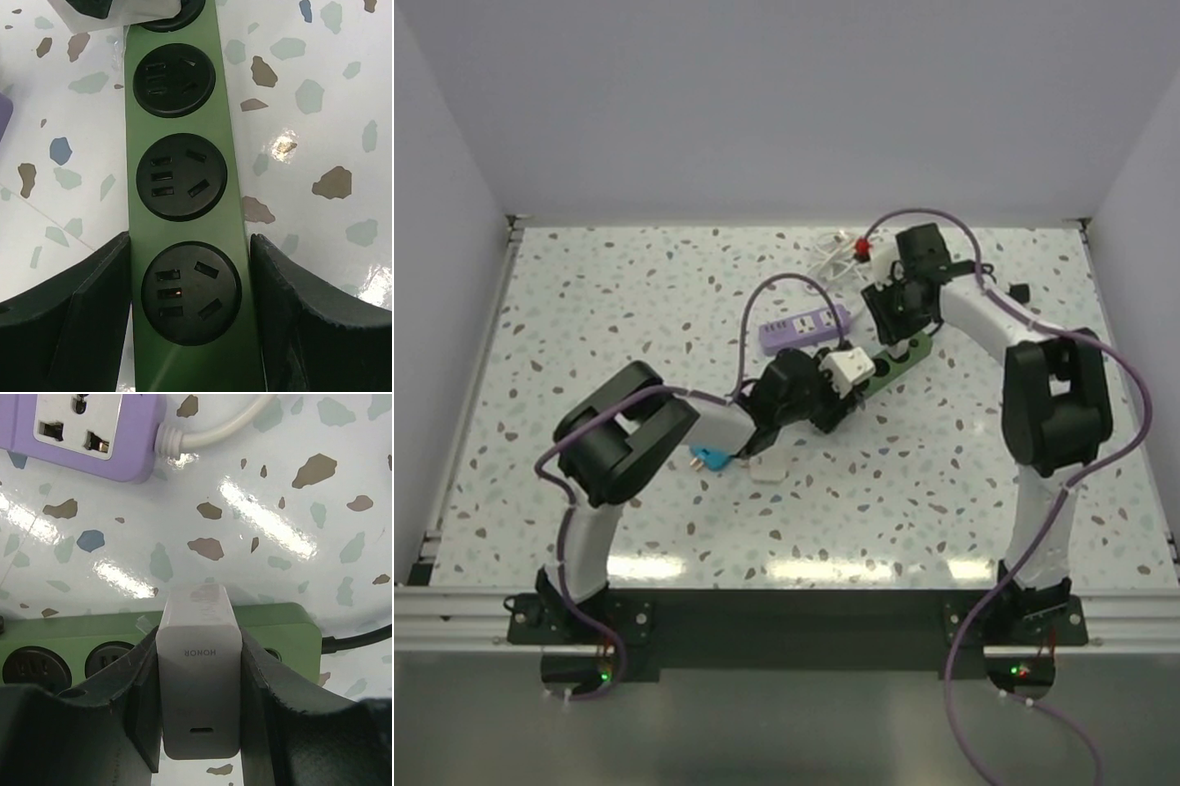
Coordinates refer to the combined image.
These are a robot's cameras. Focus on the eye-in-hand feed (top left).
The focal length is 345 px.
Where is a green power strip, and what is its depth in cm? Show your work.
Position in the image: (229, 146)
Edge pixels: (127, 184), (238, 179)
Size in the image = √((238 − 127)² + (184 − 179)²) = 111 px
True size ≈ 4.4 cm
Depth = focal length × true size / size in the image = 345 × 4.4 / 111 = 13.7 cm
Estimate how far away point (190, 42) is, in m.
0.152
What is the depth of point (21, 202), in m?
0.173
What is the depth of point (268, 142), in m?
0.169
